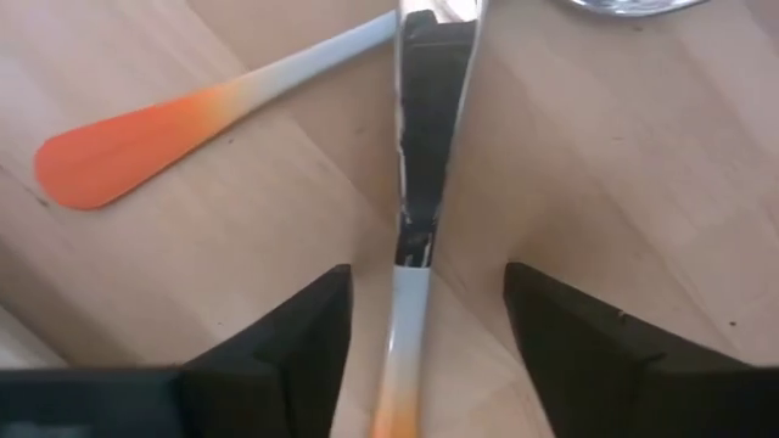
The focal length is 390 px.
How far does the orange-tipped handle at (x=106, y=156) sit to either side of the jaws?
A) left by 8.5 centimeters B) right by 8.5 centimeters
A
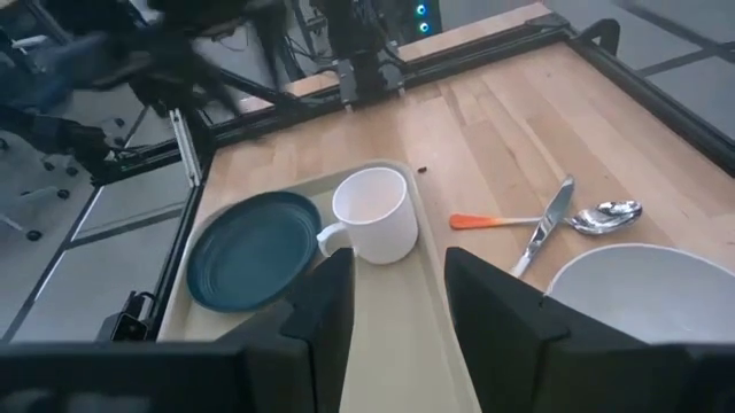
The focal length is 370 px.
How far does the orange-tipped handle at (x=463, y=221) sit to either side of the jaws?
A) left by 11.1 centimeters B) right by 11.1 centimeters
B
